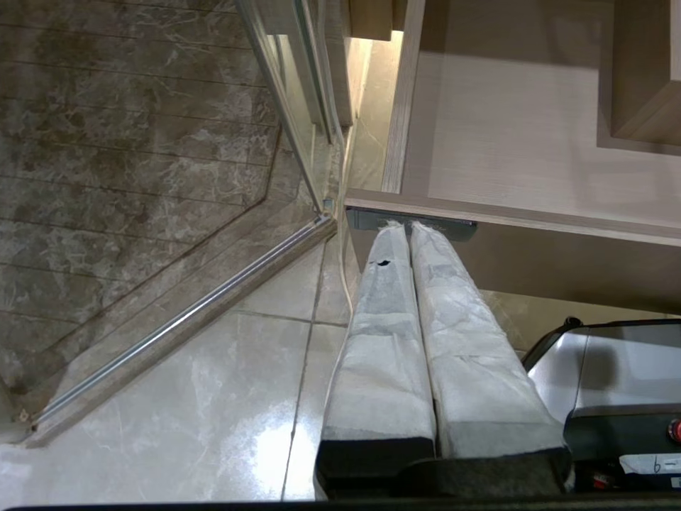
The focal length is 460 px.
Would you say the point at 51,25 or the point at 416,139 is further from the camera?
the point at 51,25

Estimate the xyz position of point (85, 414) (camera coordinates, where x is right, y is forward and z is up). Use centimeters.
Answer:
(-38.4, 71.4, -24.0)

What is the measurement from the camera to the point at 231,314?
2.424ft

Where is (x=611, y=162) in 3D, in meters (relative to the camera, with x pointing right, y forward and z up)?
(0.299, 0.494, 0.103)

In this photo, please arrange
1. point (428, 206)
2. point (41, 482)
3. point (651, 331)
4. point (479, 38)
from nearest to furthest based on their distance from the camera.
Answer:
1. point (428, 206)
2. point (651, 331)
3. point (479, 38)
4. point (41, 482)

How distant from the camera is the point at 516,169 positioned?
1.652 feet

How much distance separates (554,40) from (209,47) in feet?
2.00

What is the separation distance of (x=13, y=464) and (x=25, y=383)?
0.12 metres

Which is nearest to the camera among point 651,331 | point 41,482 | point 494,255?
point 494,255

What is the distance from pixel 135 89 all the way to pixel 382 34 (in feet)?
1.63

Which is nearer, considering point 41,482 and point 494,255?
point 494,255

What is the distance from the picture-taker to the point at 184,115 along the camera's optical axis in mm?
831

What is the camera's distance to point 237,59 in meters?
0.85

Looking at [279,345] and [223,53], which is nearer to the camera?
[279,345]

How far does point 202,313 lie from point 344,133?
37.7 cm

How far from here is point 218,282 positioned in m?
0.75

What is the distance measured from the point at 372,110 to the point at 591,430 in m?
0.59

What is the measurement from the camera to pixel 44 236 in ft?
2.56

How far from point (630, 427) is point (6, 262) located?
0.91m

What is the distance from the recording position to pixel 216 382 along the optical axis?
0.71 metres

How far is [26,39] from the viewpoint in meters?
0.90

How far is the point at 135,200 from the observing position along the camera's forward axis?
791 mm

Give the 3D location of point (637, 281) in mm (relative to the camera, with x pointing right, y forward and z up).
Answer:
(250, 374, -22)
